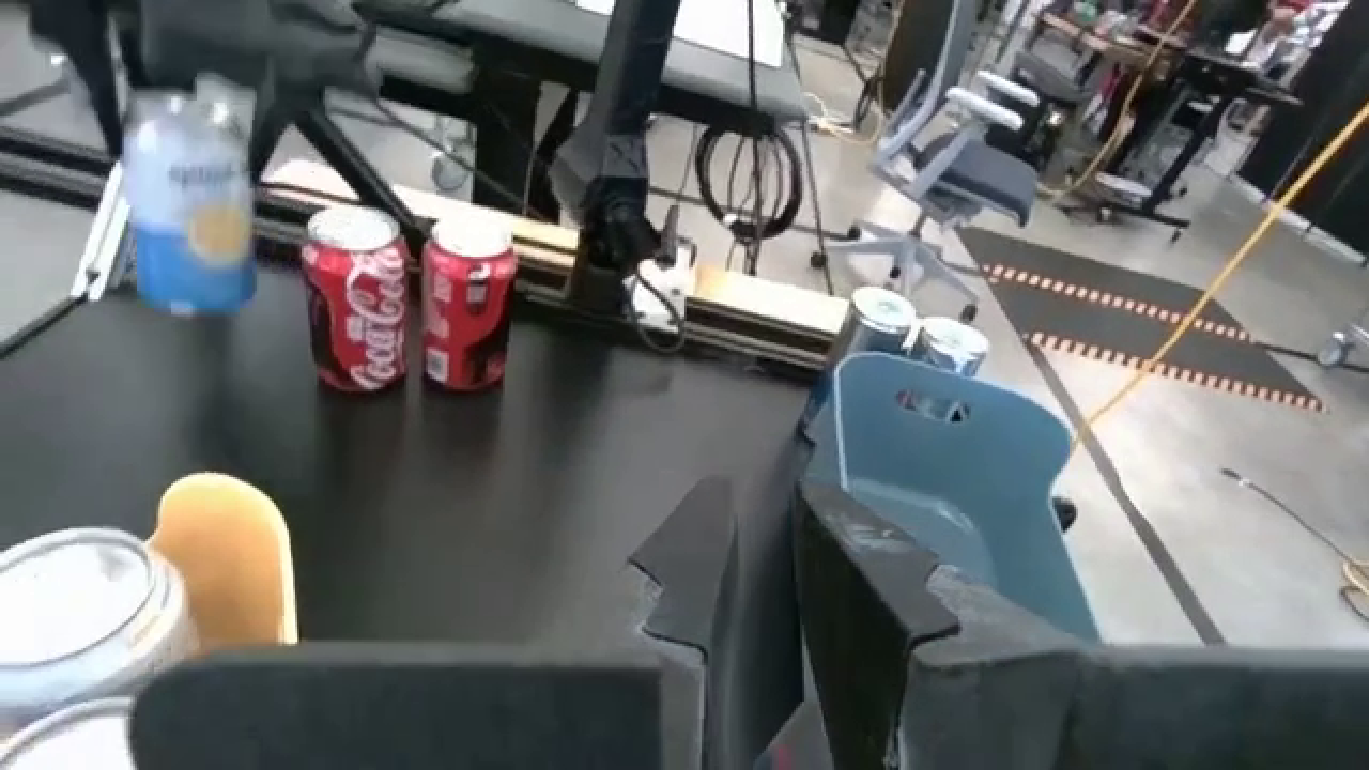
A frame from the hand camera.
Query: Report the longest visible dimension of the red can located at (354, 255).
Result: 13 centimetres, roughly.
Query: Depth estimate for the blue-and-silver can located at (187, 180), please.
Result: 40 centimetres or so.
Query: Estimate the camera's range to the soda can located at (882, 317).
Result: Approximately 53 centimetres.
